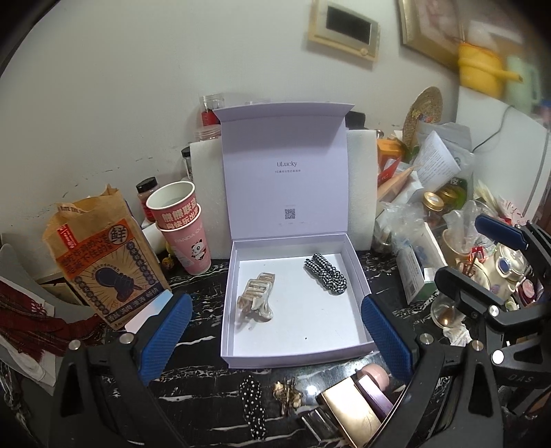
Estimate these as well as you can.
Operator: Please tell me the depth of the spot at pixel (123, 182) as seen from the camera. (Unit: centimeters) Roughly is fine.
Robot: 47
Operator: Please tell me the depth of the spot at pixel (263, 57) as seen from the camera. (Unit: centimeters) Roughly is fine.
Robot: 39
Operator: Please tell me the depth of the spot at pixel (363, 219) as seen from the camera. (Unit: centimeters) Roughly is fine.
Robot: 39
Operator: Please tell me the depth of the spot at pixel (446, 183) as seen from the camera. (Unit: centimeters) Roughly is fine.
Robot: 40
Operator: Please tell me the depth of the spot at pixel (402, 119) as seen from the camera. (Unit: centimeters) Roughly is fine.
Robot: 60
